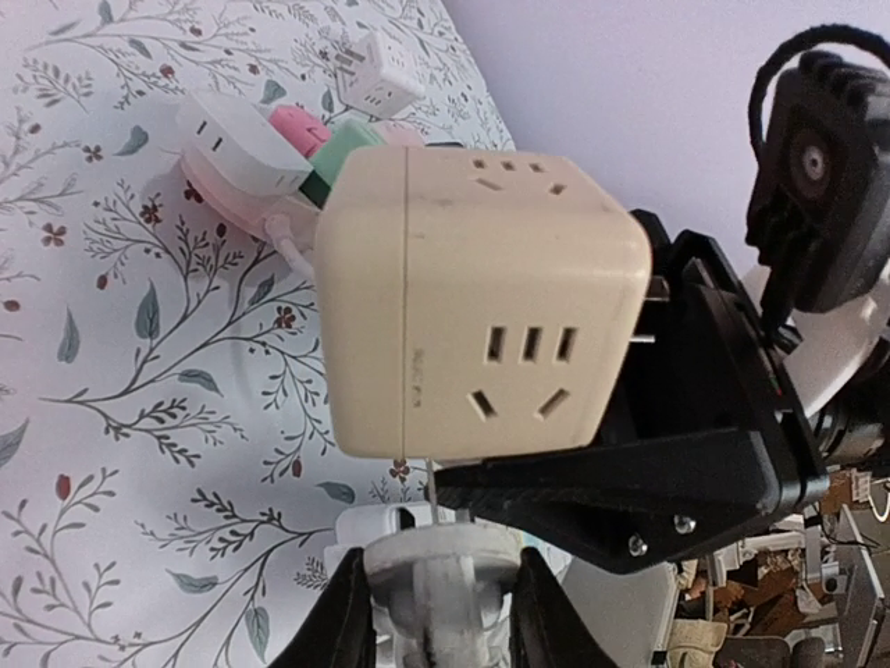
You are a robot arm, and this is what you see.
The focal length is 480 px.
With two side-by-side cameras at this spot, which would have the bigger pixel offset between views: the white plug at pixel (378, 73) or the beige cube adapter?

the beige cube adapter

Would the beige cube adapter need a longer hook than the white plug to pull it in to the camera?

no

